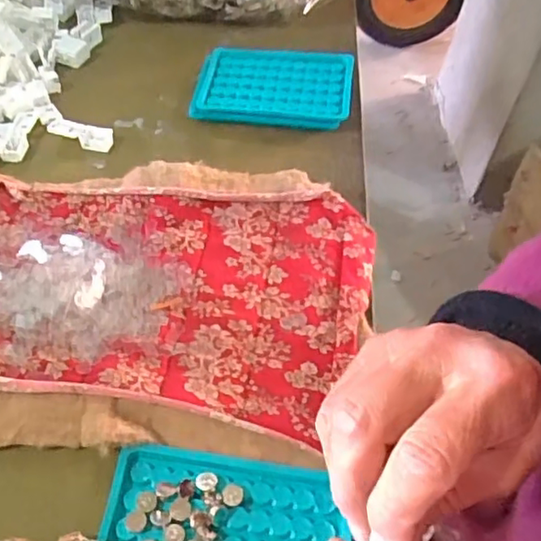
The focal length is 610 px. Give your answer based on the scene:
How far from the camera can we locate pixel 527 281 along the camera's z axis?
319 mm

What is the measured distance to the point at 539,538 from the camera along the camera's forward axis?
0.978 ft

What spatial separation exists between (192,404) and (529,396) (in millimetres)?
187

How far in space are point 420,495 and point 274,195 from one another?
0.940 ft

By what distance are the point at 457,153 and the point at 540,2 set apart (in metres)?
0.412

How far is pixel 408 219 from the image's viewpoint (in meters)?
1.418

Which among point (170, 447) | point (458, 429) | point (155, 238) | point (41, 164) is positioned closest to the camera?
point (458, 429)

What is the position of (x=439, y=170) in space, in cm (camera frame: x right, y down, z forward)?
(39.2, -23.6, 151.1)

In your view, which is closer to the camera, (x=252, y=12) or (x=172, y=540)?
(x=172, y=540)

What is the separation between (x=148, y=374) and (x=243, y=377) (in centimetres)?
5.9

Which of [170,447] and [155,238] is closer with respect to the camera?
[170,447]

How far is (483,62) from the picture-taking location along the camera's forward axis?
138.3cm

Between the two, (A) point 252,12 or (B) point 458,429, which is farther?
(A) point 252,12

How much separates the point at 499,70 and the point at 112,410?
122.8 cm

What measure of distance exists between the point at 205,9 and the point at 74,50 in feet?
0.469

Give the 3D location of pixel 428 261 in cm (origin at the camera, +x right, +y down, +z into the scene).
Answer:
(33.2, -1.7, 136.6)

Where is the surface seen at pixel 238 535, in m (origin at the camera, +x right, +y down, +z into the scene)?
(-0.018, 0.141, 0.320)

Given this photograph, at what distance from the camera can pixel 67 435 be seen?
1.123ft

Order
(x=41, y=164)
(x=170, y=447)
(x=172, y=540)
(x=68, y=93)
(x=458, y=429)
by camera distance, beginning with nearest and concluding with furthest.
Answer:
(x=458, y=429)
(x=172, y=540)
(x=170, y=447)
(x=41, y=164)
(x=68, y=93)

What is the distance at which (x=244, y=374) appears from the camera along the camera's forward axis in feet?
1.241

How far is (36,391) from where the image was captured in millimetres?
356

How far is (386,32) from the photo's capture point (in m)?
1.775

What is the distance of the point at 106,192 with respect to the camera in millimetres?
457
